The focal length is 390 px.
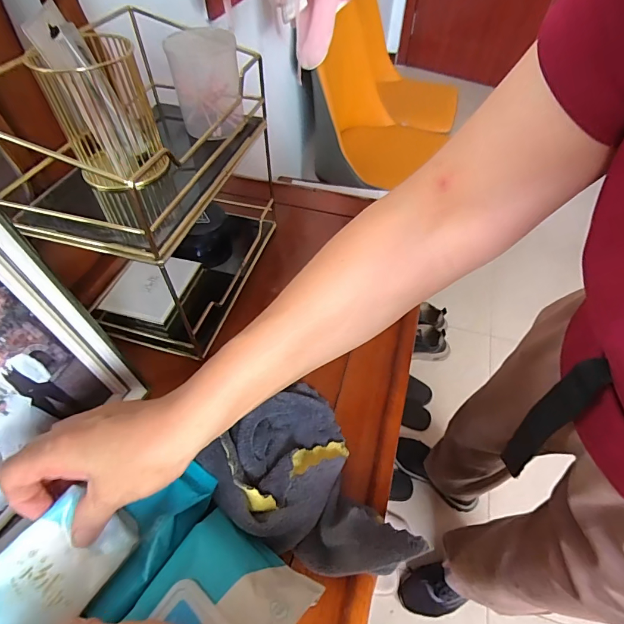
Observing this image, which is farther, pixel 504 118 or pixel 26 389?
pixel 26 389

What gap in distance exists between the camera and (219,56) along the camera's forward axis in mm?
387

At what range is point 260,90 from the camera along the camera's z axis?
43.3 centimetres

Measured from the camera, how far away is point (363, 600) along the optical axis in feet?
1.012

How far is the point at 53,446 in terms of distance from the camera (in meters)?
0.253

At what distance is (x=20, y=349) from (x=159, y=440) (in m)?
0.140

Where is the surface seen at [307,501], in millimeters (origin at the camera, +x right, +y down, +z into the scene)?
(-4, 153, 315)

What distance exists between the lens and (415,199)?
10.12 inches

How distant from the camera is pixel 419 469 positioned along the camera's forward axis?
1170 mm

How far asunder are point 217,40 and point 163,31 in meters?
0.074

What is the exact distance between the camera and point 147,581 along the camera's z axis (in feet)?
0.912

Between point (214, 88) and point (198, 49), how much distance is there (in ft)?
0.126

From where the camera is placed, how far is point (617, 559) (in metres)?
0.405

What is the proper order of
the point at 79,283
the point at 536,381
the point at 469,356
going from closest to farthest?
the point at 79,283
the point at 536,381
the point at 469,356

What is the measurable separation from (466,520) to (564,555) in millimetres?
705

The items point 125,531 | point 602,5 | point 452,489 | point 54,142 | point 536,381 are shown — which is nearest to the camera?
point 602,5

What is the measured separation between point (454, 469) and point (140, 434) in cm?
96.3

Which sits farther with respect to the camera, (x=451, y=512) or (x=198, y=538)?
(x=451, y=512)

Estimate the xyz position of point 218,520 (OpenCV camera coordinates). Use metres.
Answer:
(-0.073, 0.163, 0.305)

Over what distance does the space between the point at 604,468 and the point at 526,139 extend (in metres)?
0.342

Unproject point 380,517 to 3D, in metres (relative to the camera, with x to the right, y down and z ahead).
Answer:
(0.060, 0.178, 0.337)

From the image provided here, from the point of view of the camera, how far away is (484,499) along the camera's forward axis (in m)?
1.061

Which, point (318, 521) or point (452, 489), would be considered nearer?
point (318, 521)
